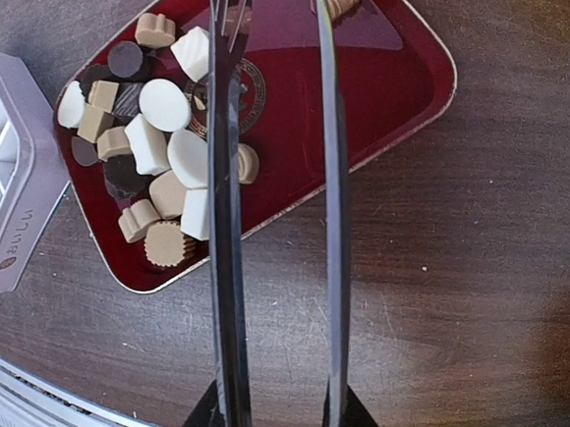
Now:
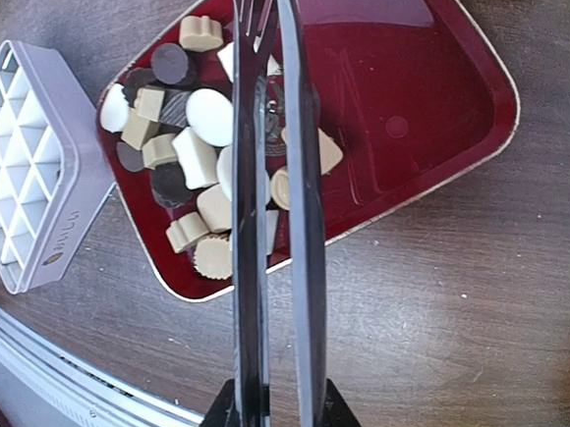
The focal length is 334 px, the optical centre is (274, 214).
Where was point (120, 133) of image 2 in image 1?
[76, 130]
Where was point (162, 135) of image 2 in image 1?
[116, 127]
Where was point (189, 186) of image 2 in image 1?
[140, 172]
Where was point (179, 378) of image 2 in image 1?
[135, 387]
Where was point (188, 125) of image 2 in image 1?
[139, 112]
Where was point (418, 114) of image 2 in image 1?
[360, 91]
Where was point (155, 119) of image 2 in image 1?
[109, 110]
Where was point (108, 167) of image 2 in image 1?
[63, 164]
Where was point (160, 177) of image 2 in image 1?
[113, 168]
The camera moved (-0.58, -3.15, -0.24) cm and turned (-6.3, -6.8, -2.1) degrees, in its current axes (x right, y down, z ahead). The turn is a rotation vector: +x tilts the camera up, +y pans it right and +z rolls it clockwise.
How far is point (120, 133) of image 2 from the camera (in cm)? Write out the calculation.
Same point in image 1: (76, 130)
Lens distortion: too large to triangulate
Estimated depth ≈ 21.9 cm
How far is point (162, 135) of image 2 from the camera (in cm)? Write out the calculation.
Same point in image 1: (116, 127)
Lens distortion: too large to triangulate
Estimated depth ≈ 20.0 cm
